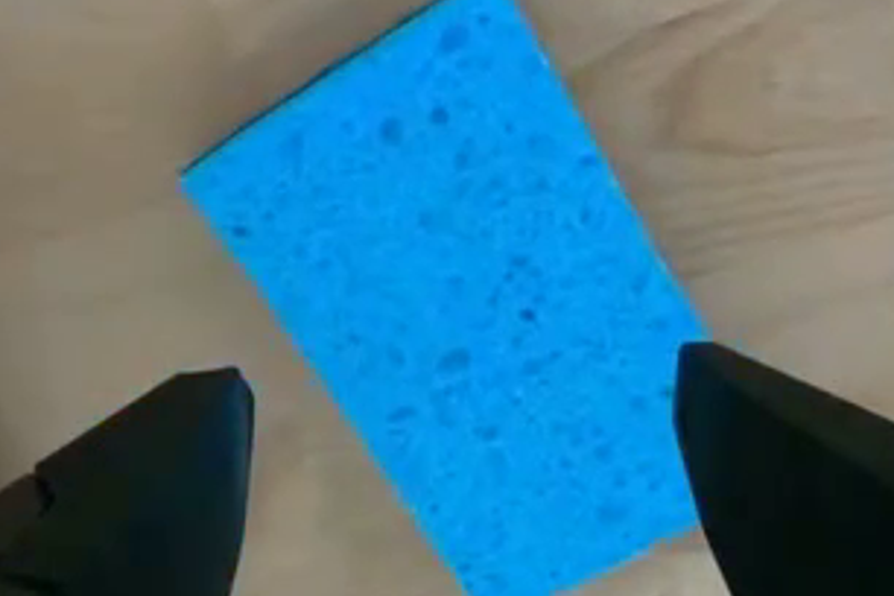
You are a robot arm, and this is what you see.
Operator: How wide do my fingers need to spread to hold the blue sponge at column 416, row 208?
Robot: 6.1 centimeters
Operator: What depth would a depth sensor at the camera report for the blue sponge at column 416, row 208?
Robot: 16.0 centimeters
